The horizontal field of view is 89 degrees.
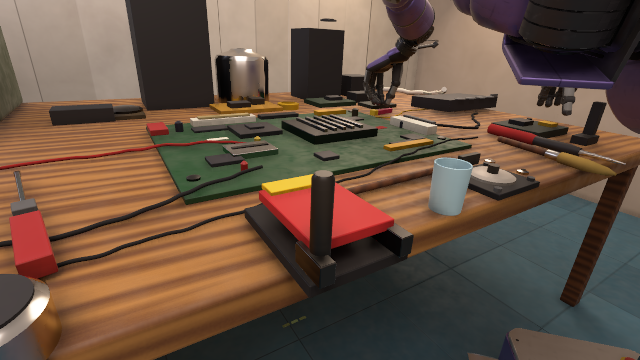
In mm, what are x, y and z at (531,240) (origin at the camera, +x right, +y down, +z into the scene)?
(1290, 369, 1998)

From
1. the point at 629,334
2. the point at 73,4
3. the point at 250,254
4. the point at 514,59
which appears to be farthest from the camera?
the point at 73,4

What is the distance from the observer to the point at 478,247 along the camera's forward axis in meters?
1.904

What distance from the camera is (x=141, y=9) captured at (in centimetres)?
124.4

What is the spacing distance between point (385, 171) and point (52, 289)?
0.653 meters

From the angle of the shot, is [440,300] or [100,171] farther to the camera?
[440,300]

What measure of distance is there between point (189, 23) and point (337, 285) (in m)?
1.338

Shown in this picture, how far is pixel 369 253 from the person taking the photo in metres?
0.440

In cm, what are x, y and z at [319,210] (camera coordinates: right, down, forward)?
(-0.1, 3.3, 35.7)

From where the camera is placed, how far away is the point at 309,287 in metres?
0.376

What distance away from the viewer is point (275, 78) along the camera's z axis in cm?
294.2

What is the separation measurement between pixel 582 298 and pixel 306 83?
1.701 m

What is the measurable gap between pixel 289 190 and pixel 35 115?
125.5 cm

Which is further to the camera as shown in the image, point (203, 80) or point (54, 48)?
point (54, 48)

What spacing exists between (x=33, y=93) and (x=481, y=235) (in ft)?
9.830

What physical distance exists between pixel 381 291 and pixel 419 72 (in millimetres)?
2973

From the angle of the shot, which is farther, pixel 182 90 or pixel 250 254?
pixel 182 90

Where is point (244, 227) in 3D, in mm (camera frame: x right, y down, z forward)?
(-124, 78, 537)

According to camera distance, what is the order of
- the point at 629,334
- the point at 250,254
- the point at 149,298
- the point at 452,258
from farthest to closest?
the point at 452,258 > the point at 629,334 > the point at 250,254 > the point at 149,298

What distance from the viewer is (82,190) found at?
64.2 cm

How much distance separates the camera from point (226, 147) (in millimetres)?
842

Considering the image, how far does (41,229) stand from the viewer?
44.5 centimetres

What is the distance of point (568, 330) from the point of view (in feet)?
4.446
